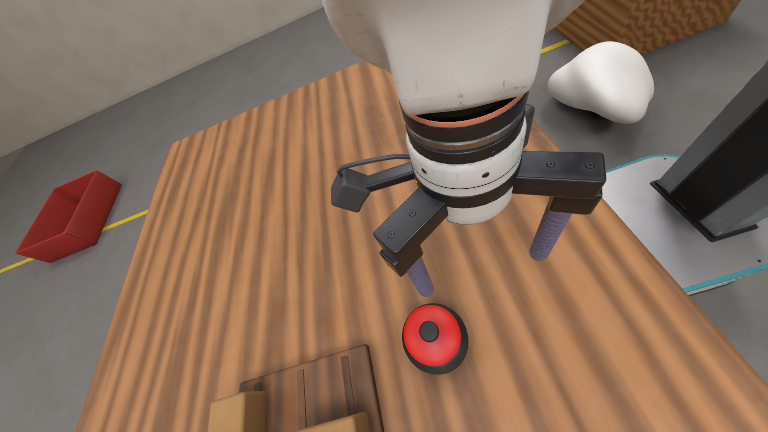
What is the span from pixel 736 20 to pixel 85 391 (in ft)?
14.46

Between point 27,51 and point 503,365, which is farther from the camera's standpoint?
point 27,51

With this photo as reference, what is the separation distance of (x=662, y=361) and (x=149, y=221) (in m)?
1.17

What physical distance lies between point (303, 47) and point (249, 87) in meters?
0.76

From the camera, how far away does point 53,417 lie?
5.123 ft

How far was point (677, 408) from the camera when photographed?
1.079 ft

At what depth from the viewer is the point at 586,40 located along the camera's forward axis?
5.815 ft

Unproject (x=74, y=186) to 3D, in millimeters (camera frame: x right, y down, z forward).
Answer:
(-2910, -277, 2564)

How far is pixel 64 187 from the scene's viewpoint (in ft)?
8.36

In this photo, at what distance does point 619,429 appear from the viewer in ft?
1.09

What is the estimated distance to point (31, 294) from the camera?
2.19 meters

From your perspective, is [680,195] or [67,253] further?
[67,253]

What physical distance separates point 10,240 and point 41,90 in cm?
215.5

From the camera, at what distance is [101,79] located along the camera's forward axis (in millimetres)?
3588

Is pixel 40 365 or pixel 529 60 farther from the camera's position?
pixel 40 365

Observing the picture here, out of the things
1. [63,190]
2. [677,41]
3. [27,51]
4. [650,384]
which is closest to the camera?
[650,384]

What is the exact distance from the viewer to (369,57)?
0.11m

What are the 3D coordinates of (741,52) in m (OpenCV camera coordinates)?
(1.969, -0.901, 1.502)

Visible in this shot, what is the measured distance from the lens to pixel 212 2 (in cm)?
322.4

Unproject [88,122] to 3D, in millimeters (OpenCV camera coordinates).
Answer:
(-4100, -1297, 3785)

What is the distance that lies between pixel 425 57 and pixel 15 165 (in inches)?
247.01

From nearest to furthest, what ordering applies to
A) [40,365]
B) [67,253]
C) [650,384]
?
1. [650,384]
2. [40,365]
3. [67,253]

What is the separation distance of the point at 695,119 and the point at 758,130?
98.2cm
